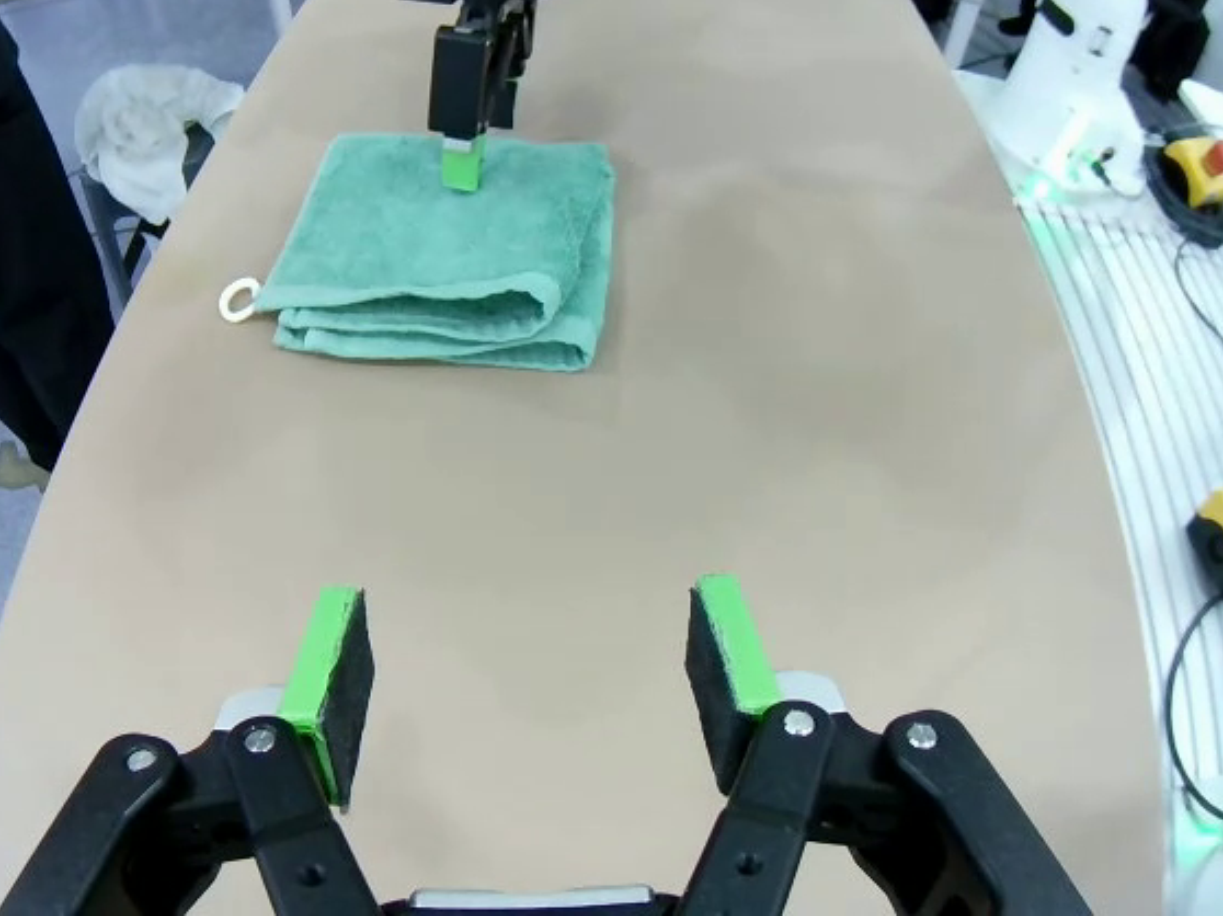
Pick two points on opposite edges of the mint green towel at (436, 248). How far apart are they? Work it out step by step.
Real span ≈ 19.3 cm
Opposite edges: (287, 240), (611, 259)
Span in the image = √((611 − 287)² + (259 − 240)²) = 325 px
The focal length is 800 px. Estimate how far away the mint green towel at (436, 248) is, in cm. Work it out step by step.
Depth = focal length × real span ÷ span in the image = 800 × 19.3 ÷ 325 = 47.5 cm
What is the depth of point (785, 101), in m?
0.560
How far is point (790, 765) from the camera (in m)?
0.088
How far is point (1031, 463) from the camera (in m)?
0.381
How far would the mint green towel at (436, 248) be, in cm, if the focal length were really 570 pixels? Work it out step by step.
Depth = focal length × real span ÷ span in the image = 570 × 19.3 ÷ 325 = 33.8 cm
